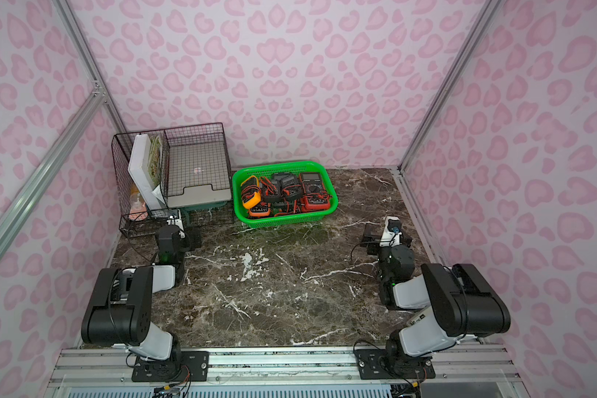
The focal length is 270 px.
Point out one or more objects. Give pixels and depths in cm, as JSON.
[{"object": "red Aneng large multimeter", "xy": [313, 196], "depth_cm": 99.4}, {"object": "green multimeter", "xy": [286, 186], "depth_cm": 100.3}, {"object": "orange Victor multimeter", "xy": [262, 210], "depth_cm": 99.0}, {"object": "small black multimeter", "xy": [272, 186], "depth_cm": 97.9}, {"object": "yellow Aneng multimeter", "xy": [251, 190], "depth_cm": 97.4}, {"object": "green plastic basket", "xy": [265, 195], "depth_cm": 97.1}]
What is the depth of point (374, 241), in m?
0.820
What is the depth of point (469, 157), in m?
0.901
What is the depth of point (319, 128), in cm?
111.4
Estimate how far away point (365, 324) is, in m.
0.822
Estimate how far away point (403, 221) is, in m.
1.057
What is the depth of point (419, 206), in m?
1.156
